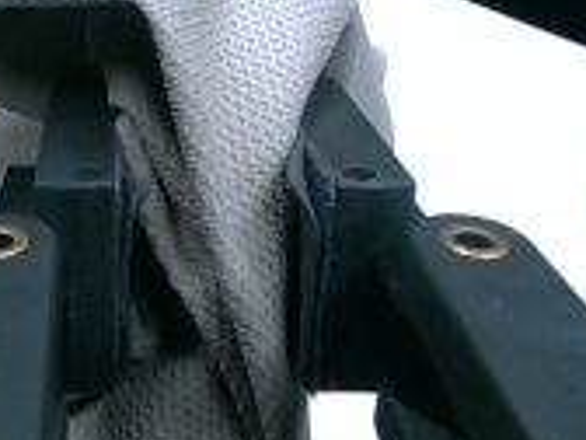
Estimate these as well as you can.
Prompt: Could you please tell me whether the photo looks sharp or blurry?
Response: The photo looks rather soft and slightly blurry, with little fine detail.

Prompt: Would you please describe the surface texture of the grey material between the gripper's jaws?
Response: It has a textured weave with a repeating pattern of small dimples.

Prompt: Where along the depth axis is the surface at (x=371, y=305), counting from the camera?
Response: 8.9 cm

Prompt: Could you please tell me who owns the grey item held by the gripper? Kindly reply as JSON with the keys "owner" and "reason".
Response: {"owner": null, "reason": "I can't tell who owns it from the photo."}

